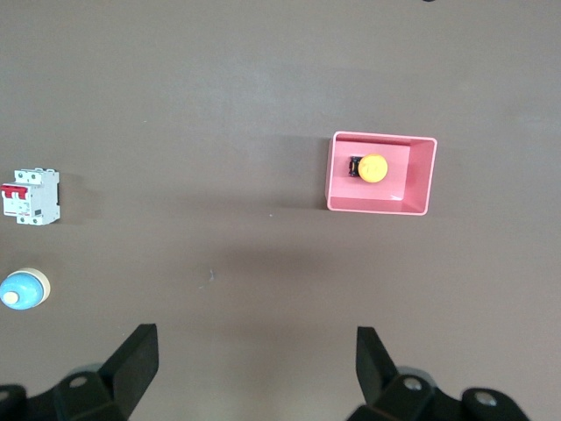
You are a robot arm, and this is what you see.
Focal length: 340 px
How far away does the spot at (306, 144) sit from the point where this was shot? 52.5 centimeters
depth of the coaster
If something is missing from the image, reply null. null
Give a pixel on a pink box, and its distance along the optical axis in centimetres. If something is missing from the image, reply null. (412, 197), 52.0 centimeters
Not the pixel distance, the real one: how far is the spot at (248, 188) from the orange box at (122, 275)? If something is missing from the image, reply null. null
